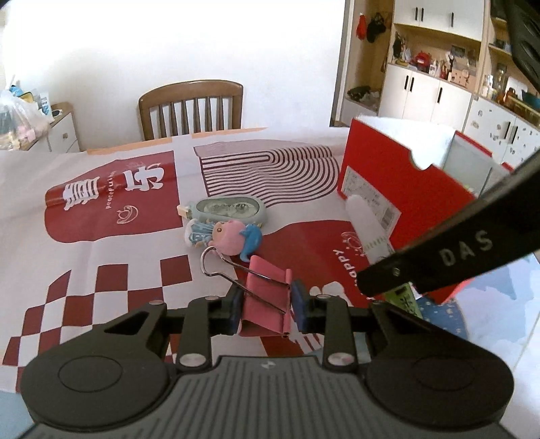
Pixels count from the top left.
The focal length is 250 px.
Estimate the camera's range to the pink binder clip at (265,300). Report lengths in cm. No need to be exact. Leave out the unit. 14
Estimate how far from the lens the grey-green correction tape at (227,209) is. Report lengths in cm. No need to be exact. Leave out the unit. 27
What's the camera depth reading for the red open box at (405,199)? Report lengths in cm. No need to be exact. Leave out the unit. 22
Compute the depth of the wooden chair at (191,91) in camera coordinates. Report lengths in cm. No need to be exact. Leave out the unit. 91
